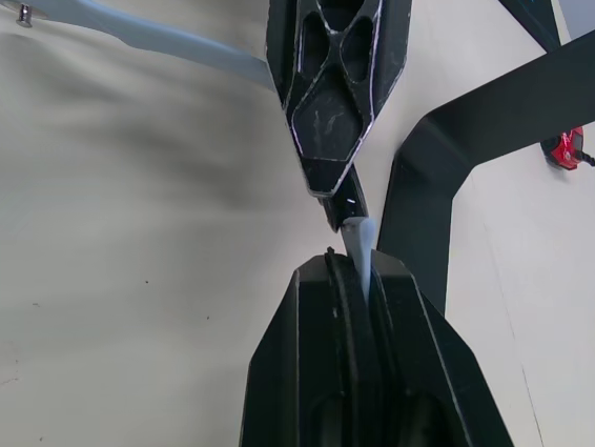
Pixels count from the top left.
Q1. Find out if point (492, 257) is farther than 50cm from the camera
Reply YES or NO.
A1. NO

Q2. What is the direct line distance between point (517, 128) and point (184, 287) (cm)? No need to be exact. Leave out the unit.
A2. 18

Q3. What depth would a depth sensor at the camera report for point (260, 212) (cm)? No need to be exact. Leave out the unit.
A3. 15

Q4. How far is point (171, 124) from me, looking through this camera (cm)? No need to be exact. Leave out the unit.
A4. 14

Q5. For this image, determine the depth of point (195, 263). Use cm. No need to be exact. Leave out the unit.
A5. 13

Q6. Point (46, 376) is how far from the camera (cm)? No need to be exact. Leave out the unit.
A6. 10

Q7. If I drew a straight line from point (171, 124) to point (46, 376), how long would it be (cm)? No need to be exact. Leave out the unit.
A7. 8

